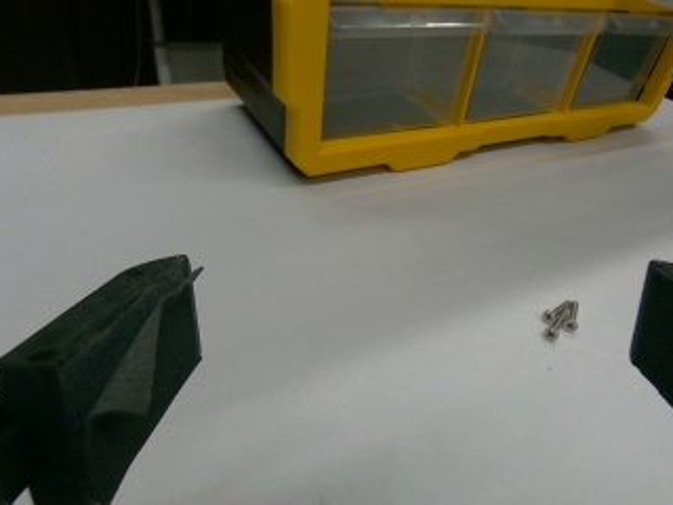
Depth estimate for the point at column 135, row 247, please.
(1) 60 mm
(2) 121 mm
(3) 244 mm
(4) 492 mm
(3) 244 mm
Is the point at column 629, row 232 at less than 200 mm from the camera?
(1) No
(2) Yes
(1) No
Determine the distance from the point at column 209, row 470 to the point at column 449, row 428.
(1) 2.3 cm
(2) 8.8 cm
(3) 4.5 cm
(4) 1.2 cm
(2) 8.8 cm
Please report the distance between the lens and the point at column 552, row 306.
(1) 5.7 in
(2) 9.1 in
(2) 9.1 in
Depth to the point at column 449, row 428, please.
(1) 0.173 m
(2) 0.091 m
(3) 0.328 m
(1) 0.173 m
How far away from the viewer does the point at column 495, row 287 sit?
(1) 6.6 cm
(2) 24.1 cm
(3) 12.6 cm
(2) 24.1 cm
